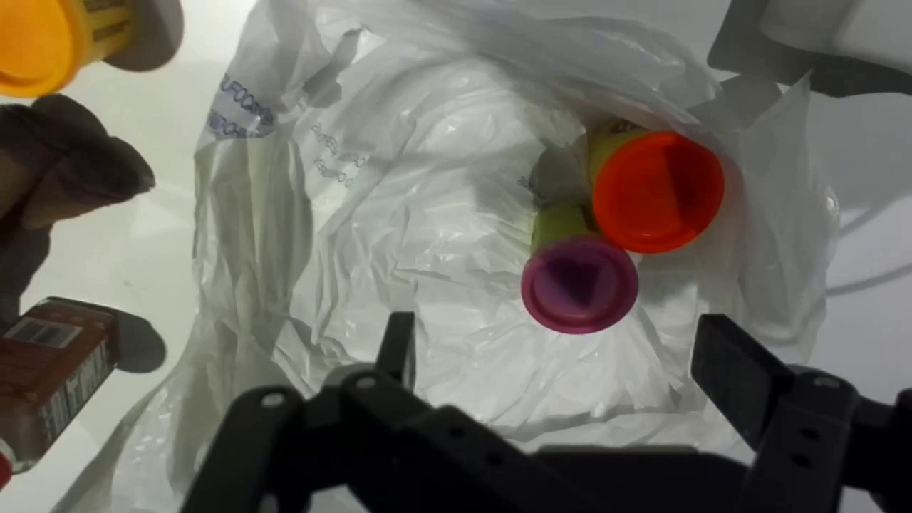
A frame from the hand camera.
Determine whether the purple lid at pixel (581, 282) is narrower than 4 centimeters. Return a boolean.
False

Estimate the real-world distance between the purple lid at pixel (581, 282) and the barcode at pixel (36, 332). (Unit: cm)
27.9

